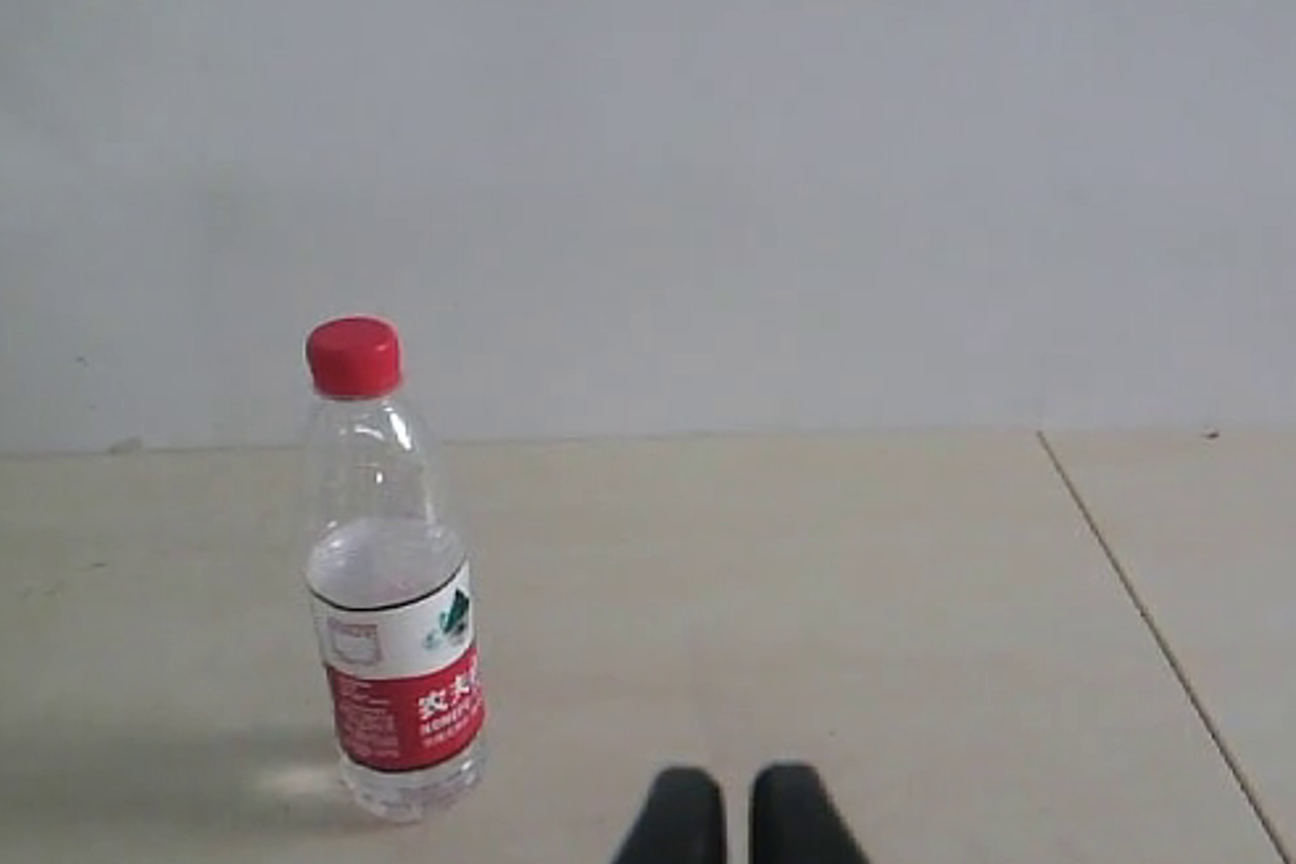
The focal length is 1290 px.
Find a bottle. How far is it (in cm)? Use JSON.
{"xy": [393, 578], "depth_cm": 51.6}
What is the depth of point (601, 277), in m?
0.79
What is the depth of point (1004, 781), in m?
0.63
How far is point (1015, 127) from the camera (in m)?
0.76
